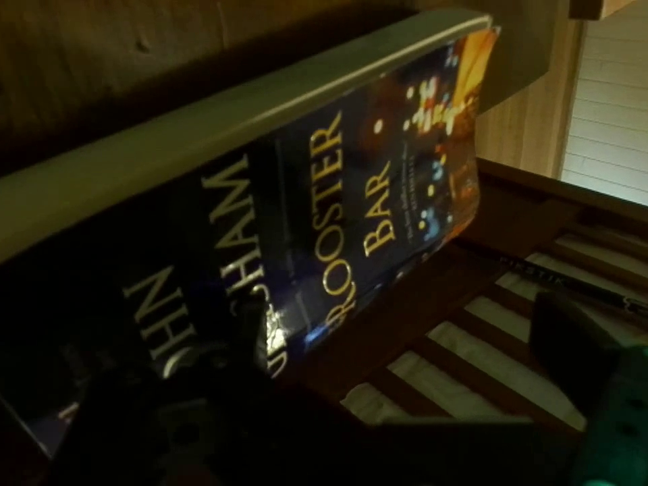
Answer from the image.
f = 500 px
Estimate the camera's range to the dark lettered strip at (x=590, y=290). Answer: approx. 901 millimeters
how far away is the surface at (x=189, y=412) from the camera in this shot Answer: approx. 101 millimeters
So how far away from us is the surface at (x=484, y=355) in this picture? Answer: approx. 826 millimeters
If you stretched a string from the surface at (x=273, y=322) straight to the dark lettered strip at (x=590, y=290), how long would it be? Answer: approx. 892 millimeters
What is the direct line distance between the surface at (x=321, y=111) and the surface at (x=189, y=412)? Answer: approx. 88 millimeters
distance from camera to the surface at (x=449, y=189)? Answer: approx. 211 millimeters
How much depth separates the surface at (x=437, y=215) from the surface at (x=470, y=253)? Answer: approx. 850 millimeters
